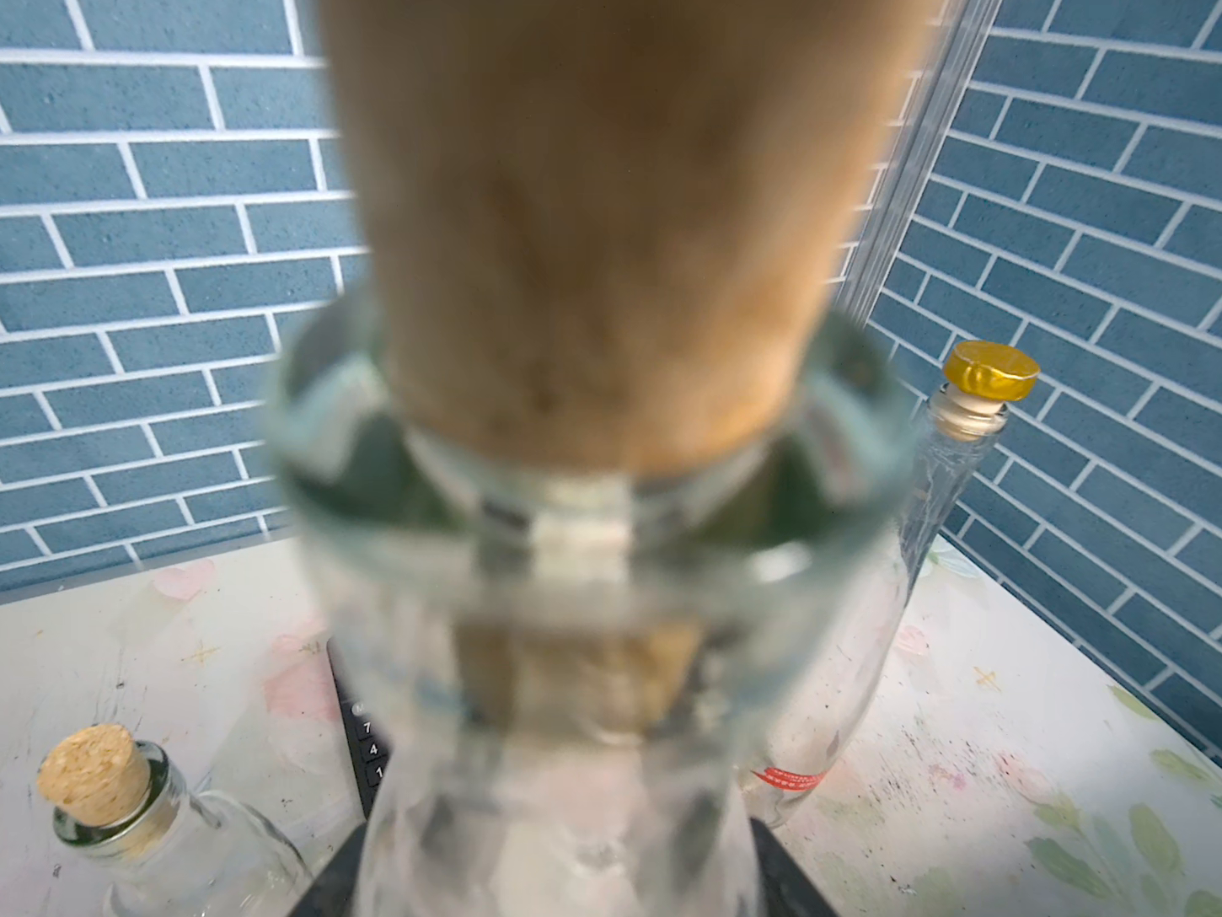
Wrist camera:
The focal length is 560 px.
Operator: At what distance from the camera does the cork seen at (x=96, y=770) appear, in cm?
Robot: Around 16.2 centimetres
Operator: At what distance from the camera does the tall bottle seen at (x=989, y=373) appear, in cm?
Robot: Around 20.4 centimetres
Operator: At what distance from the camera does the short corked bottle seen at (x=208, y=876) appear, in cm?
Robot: Around 19.8 centimetres
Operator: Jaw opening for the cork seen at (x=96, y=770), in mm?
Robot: Around 28 millimetres
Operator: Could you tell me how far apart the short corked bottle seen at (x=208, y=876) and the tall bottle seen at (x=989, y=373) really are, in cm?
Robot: Around 32.4 centimetres
